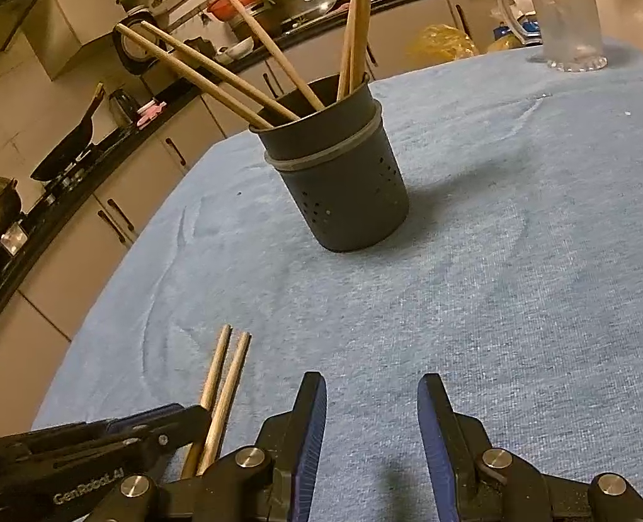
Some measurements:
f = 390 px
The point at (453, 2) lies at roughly 108.0 cm from the camera.
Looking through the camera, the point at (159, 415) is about 18.4 cm away.
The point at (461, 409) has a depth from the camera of 14.7 cm.
